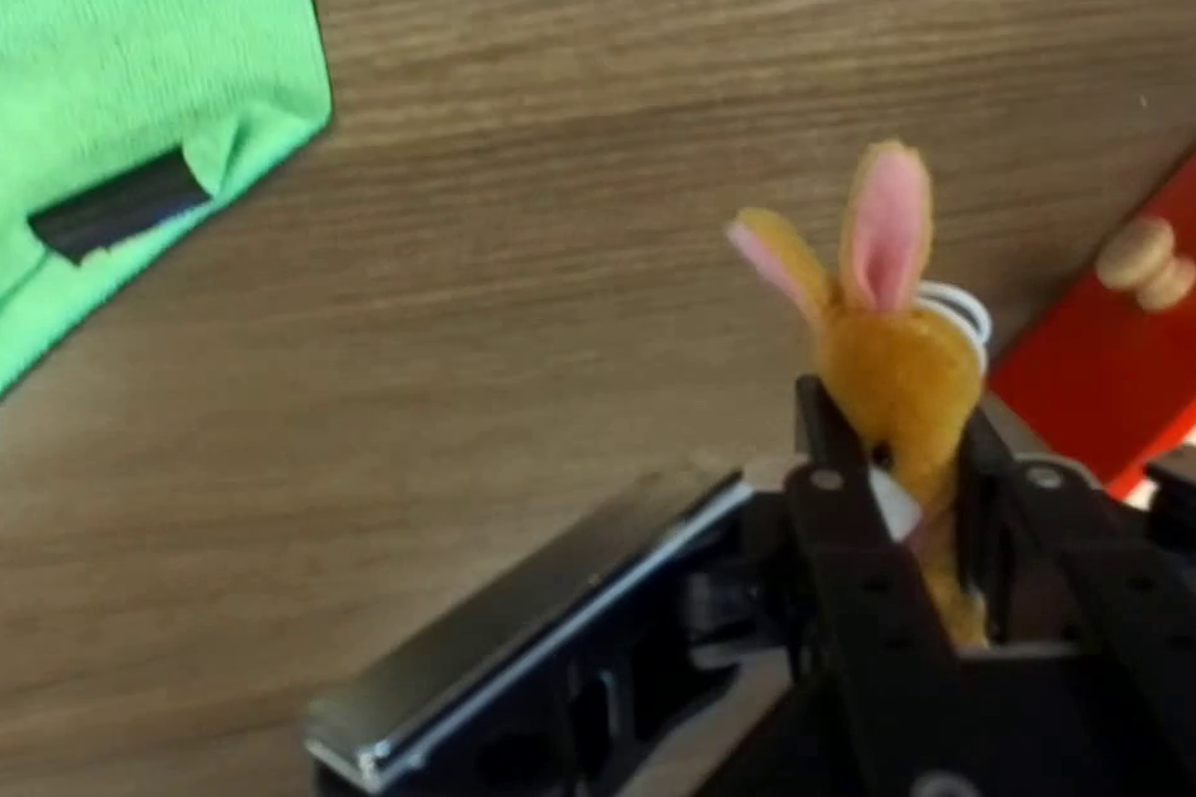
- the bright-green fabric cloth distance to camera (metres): 0.265
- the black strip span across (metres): 0.017
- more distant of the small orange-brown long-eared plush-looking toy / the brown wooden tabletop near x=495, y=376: brown wooden tabletop
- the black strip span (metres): 0.049
